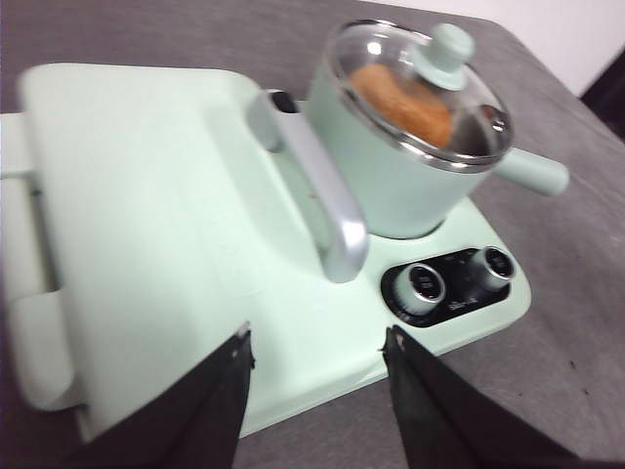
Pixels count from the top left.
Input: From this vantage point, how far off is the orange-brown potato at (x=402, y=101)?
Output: 13.1 inches
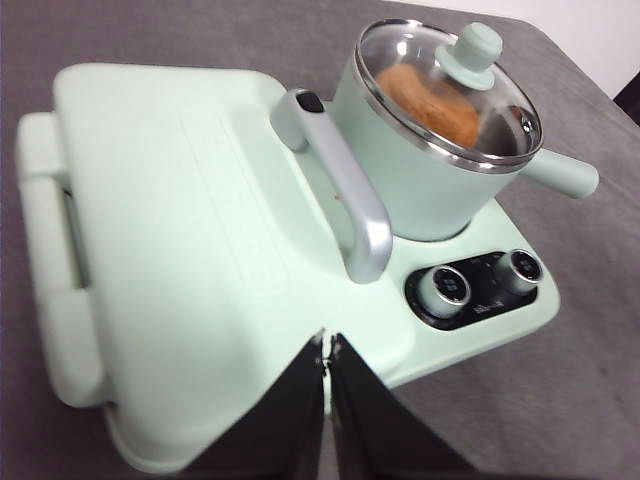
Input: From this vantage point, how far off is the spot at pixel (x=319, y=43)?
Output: 23.7 inches
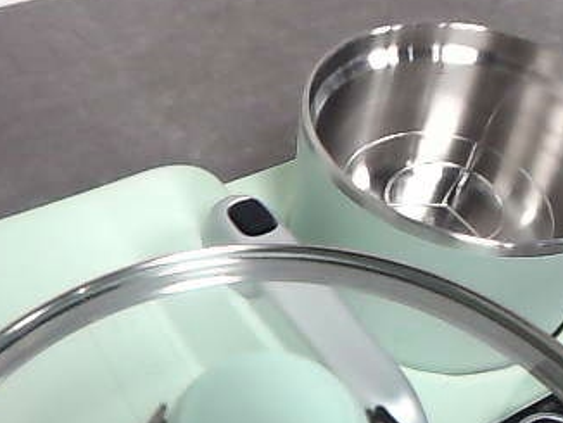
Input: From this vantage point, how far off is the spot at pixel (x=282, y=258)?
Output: 7.3 inches
